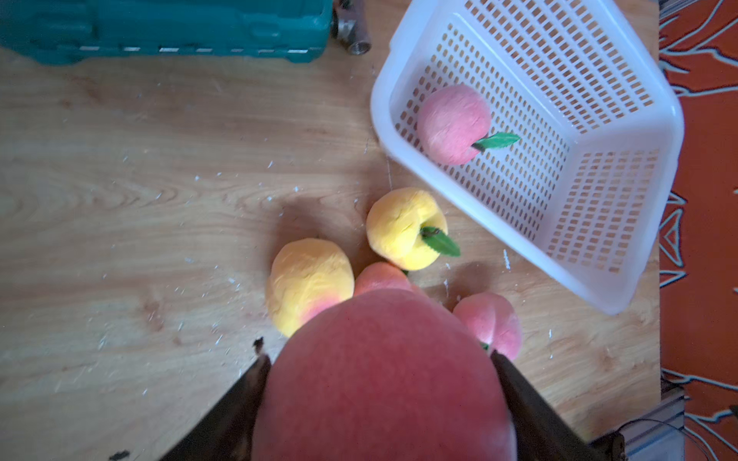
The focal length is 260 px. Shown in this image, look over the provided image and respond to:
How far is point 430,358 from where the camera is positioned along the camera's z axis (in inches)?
2.65

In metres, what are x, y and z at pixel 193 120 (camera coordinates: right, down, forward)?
(-0.162, -0.086, 0.232)

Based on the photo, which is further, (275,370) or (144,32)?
(144,32)

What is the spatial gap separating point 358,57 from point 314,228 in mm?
182

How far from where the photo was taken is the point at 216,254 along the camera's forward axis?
0.789ft

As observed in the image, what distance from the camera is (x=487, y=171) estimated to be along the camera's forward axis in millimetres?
338

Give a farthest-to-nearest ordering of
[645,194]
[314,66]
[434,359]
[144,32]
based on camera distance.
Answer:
[645,194] → [314,66] → [144,32] → [434,359]

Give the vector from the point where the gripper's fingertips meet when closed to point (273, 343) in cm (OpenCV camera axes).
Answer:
(-10.0, 6.3, 16.4)

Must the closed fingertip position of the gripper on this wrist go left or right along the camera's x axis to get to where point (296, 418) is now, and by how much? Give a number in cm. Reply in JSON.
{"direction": "left", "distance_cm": 1.9}

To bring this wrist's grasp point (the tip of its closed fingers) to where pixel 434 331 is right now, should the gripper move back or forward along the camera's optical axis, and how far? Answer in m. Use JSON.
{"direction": "back", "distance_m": 0.021}

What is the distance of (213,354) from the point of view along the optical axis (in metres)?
0.24

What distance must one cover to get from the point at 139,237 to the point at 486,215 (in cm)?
29.5

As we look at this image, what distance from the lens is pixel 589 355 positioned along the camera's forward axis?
42.1cm

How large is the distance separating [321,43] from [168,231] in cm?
21.0

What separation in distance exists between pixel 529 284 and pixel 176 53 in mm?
477

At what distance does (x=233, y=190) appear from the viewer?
0.24m

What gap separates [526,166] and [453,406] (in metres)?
0.37

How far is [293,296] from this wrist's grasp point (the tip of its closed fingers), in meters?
0.12

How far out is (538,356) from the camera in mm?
383

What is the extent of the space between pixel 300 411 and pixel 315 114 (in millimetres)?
258

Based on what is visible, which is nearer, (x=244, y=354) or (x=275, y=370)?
(x=275, y=370)

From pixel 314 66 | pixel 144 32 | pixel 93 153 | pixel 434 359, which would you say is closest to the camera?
pixel 434 359

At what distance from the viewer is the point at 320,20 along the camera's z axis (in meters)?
0.21

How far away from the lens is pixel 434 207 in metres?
0.25

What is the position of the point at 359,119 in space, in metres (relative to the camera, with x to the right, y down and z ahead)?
(-0.015, -0.107, 0.286)

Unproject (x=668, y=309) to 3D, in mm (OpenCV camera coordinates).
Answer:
(615, 170, 537)

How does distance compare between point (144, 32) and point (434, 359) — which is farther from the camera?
point (144, 32)
